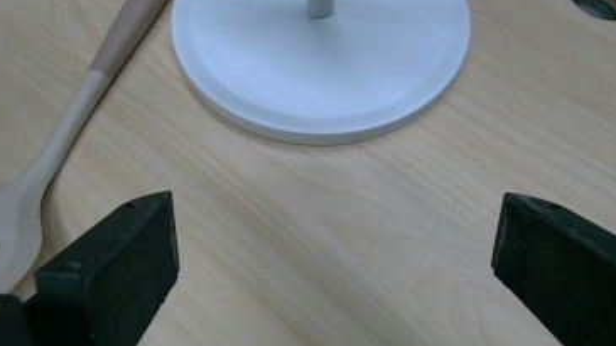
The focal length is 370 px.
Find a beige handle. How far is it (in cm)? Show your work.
Location: (113, 58)
Edge pixels: (117, 15), (143, 33)
Size in pixels = √((143 − 117)² + (33 − 15)²) = 32 px
Real size ≈ 2.1 cm
Distance from the camera = focal length × real size / size in pixels = 370 × 2.1 / 32 = 24.3 cm
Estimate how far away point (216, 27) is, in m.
0.252
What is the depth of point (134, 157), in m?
0.224
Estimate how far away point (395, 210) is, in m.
0.209
